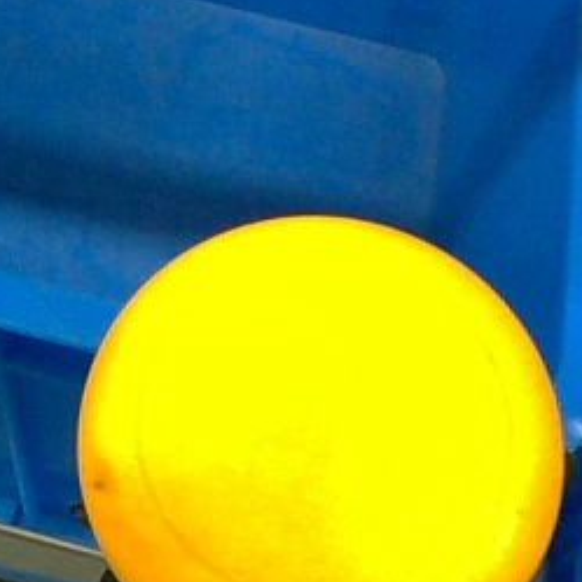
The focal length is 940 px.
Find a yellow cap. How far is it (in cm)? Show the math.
Pixel: (323, 454)
Edge pixels: (80, 453), (562, 453)
Size in pixels = 562 − 80 = 482 px
True size ≈ 3.7 cm
Depth = focal length × true size ÷ size in pixels = 940 × 3.7 ÷ 482 = 7.2 cm
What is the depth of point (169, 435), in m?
0.07
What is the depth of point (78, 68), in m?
0.48
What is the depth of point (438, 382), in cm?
7.2
